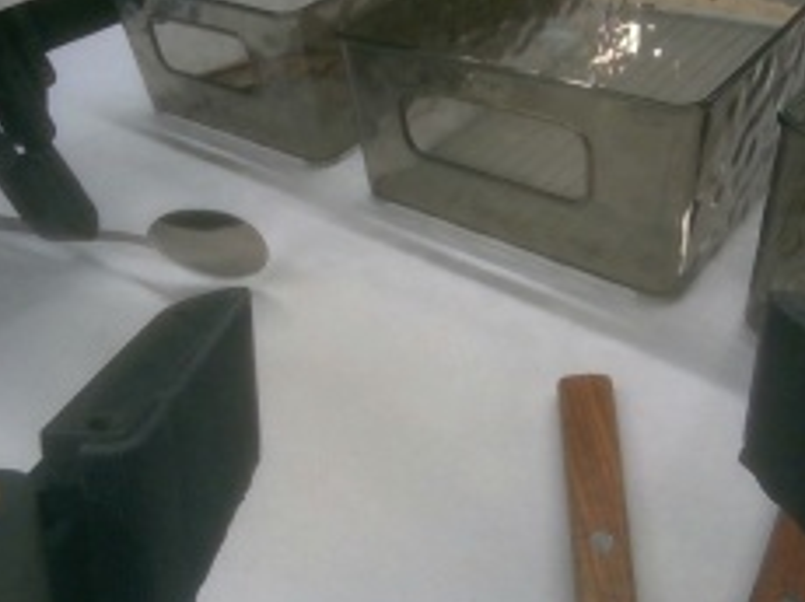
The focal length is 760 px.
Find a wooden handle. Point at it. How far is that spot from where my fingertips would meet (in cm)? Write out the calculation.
Where the fingertips would meet: pixel (493, 327), depth ≈ 11.2 cm
Wooden handle: pixel (586, 393), depth ≈ 22.8 cm
Forward = object depth − fingertip depth = 22.8 − 11.2 = 11.6 cm
Right of the fingertips ≈ 3.7 cm
Down from the fingertips ≈ 2.7 cm
Total distance = √(forward² + right² + down²) = √(11.6² + 3.7² + 2.7²) = 12.5 cm
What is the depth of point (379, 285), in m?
0.30
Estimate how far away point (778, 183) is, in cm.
21.4
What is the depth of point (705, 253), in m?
0.27
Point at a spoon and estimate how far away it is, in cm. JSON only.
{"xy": [204, 239], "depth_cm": 29.3}
